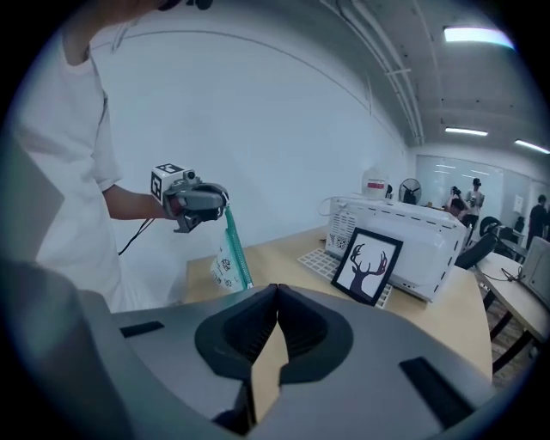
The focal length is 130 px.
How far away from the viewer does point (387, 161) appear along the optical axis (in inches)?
72.91

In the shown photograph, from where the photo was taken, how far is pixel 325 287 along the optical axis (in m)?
0.386

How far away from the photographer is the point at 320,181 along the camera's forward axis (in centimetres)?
105.3

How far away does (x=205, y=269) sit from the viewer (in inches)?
19.17

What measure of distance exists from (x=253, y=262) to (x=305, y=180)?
0.716 m

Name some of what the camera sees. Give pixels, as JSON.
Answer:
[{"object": "pouch", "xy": [226, 261]}]

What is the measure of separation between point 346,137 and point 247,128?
107.2 cm

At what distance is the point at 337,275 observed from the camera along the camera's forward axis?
39.0 cm

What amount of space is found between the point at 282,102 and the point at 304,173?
20.87 inches

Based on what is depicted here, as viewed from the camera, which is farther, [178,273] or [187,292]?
[178,273]

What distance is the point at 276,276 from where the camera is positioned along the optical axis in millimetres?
453

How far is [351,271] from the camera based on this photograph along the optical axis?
361 mm

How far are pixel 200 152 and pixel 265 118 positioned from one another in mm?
448

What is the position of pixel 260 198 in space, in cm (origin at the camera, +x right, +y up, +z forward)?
(-10.2, 13.8, 78.8)

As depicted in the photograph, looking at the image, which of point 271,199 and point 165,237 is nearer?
point 165,237

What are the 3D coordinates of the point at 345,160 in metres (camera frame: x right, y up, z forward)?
(0.707, 0.622, 1.181)

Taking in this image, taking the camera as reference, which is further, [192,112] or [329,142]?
[329,142]

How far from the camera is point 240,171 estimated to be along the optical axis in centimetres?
68.5
